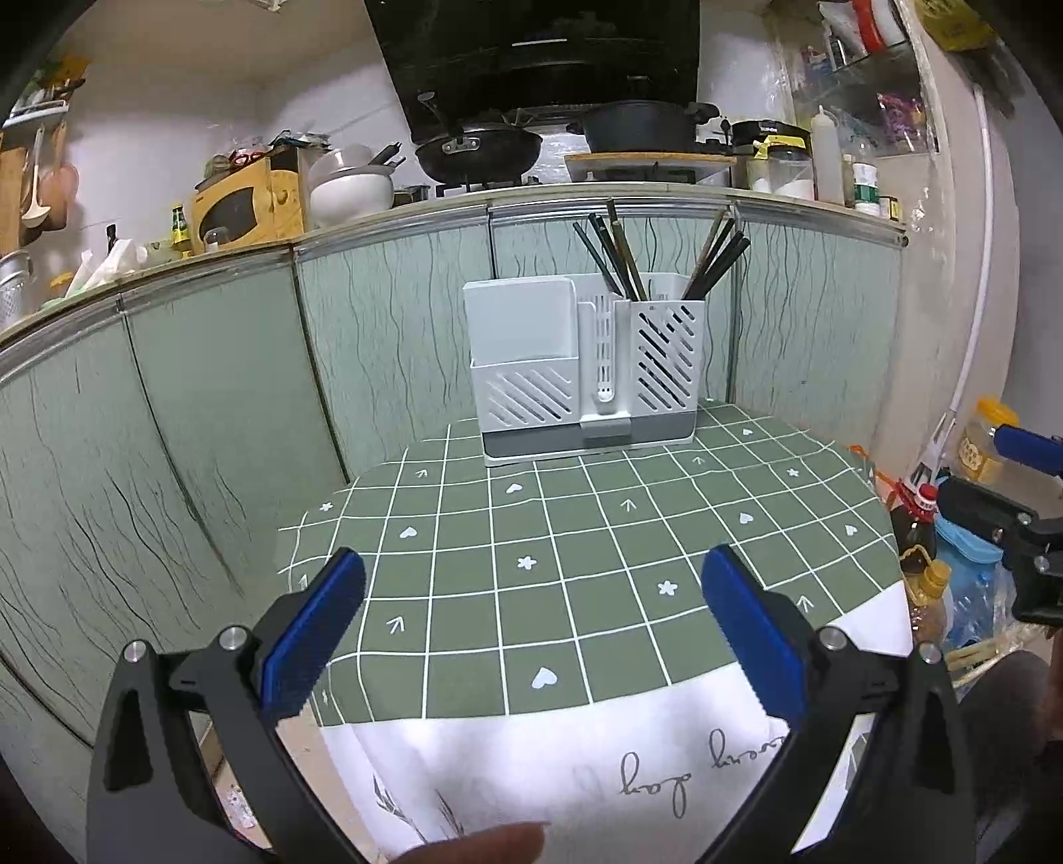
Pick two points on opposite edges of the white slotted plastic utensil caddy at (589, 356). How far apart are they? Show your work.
Actual size: about 19.5 cm
Edge pixels: (582, 273), (597, 449)
Size in the image = sqrt((597 - 582)^2 + (449 - 273)^2) = 177 px
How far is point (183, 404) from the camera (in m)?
0.48
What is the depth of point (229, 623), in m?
0.54
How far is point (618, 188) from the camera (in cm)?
61.2
